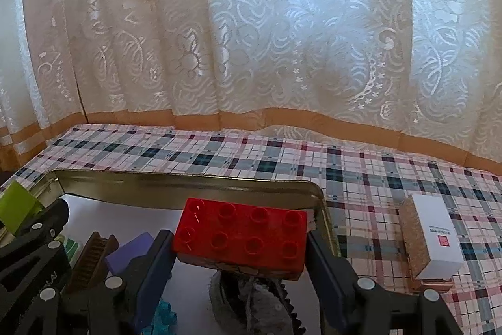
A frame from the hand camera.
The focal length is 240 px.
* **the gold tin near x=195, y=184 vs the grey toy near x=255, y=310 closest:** grey toy
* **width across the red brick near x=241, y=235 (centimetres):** 3.2
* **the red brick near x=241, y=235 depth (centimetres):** 10.7
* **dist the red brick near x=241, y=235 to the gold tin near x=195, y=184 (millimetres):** 109
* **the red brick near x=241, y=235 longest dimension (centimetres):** 6.0
